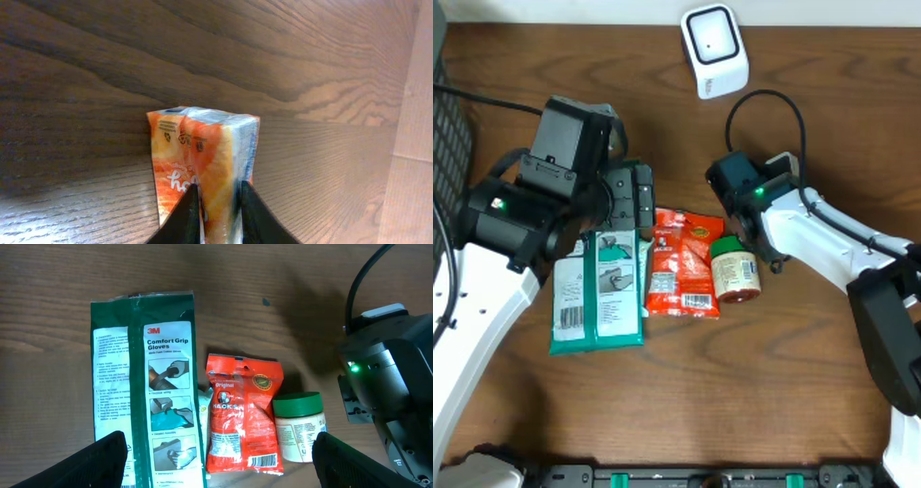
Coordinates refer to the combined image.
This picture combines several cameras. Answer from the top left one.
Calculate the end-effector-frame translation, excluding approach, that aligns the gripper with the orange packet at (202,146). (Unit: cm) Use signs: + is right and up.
-0.4, +2.9
